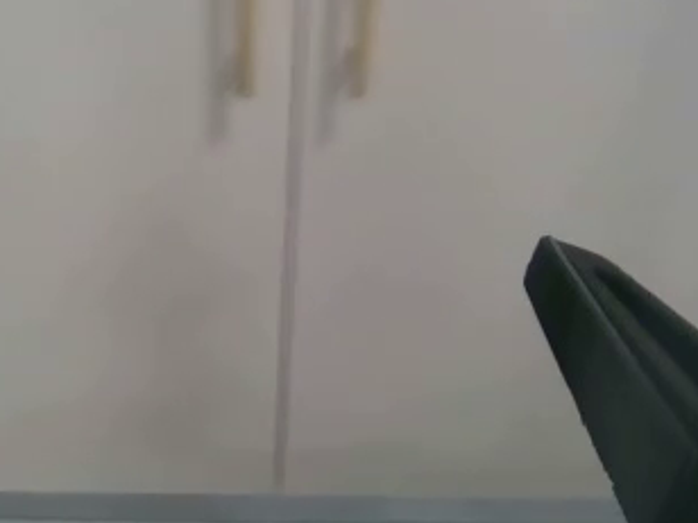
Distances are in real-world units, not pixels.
The segment joining pixel (649, 21) and pixel (155, 100) has a length of 336mm.
Seen from the camera, pixel (649, 21) lies at a depth of 549mm.
The Euclidean distance from pixel (48, 309) to pixel (327, 236) measures 238mm.
From the camera, pixel (327, 236) is more distant than pixel (155, 100) by 78mm.
The range from the camera to pixel (261, 356) is 646mm.
The real-world distance between pixel (377, 510) and pixel (261, 356) is approximately 280mm.
Pixel (48, 309) has a depth from the camera of 588mm.
